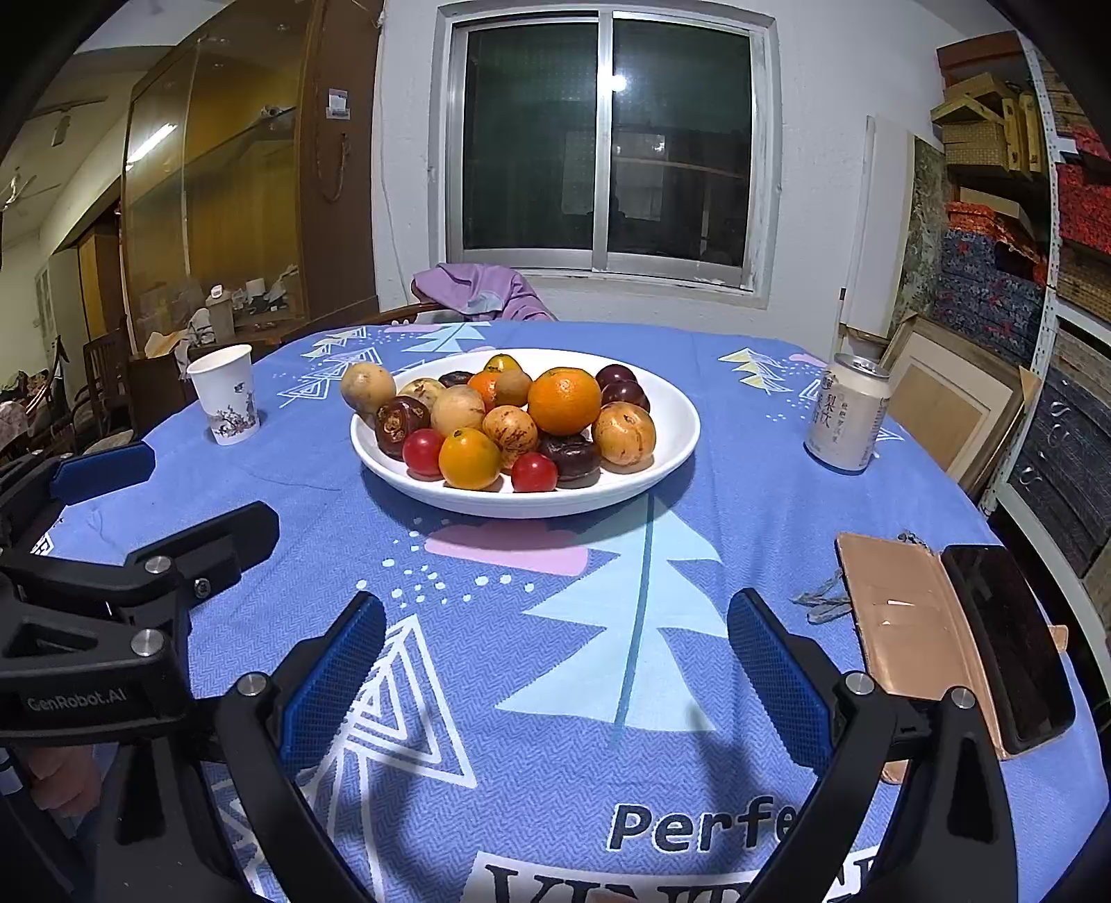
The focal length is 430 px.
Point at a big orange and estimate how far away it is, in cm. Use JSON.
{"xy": [564, 396], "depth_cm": 26.2}
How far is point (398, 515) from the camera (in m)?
0.26
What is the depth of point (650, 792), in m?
0.12
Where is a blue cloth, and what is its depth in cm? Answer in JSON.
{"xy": [557, 716], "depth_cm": 15.2}
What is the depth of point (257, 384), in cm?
45.9
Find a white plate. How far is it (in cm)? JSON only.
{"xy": [673, 412], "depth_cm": 33.3}
